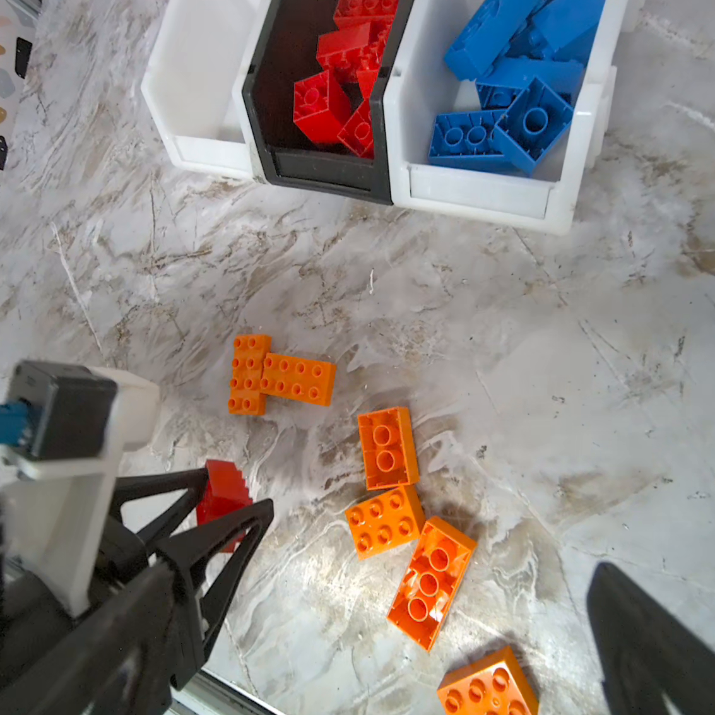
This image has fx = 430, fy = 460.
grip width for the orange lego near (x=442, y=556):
32 millimetres
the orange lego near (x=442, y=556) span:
70 millimetres
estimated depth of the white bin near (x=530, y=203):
253 millimetres
